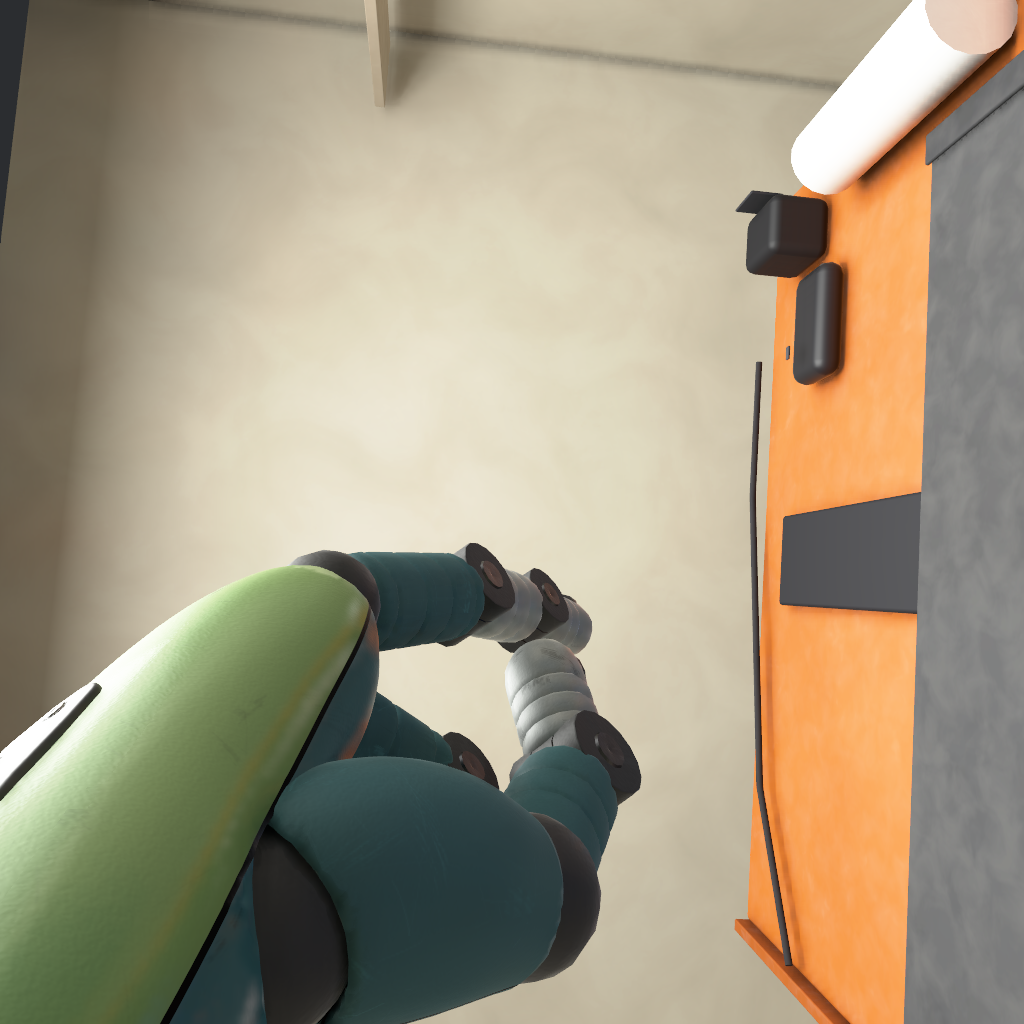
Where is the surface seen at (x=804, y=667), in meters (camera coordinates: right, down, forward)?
(0.464, 0.247, 1.451)

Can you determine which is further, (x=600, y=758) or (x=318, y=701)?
(x=600, y=758)

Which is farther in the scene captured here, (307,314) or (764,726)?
(307,314)

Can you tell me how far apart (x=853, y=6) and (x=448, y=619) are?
2.887 meters

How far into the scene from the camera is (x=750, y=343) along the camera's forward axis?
2.799 m

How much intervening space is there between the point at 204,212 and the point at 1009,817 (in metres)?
2.536

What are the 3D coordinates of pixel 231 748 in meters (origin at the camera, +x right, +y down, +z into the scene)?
(-0.029, 0.025, 0.096)

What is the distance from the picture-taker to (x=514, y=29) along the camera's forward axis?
8.907ft

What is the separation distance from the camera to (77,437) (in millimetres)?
2585

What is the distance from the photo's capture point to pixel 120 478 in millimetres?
2588

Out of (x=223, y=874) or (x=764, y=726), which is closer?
(x=223, y=874)

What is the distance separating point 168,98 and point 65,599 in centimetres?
148.1

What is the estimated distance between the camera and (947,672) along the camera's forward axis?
3.330ft

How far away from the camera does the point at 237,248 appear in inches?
105.07

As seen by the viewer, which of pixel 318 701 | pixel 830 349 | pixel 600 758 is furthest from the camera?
pixel 830 349

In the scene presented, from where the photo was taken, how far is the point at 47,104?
2.647 metres

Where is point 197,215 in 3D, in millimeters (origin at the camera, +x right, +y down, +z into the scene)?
(-916, -864, 2665)

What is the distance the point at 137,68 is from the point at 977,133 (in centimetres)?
246.9

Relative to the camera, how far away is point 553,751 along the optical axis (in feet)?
0.503

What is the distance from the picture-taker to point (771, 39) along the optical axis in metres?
2.676

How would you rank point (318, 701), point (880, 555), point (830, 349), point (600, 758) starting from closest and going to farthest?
point (318, 701) < point (600, 758) < point (880, 555) < point (830, 349)

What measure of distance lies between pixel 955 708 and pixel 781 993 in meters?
2.065

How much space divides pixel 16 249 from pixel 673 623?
7.150ft
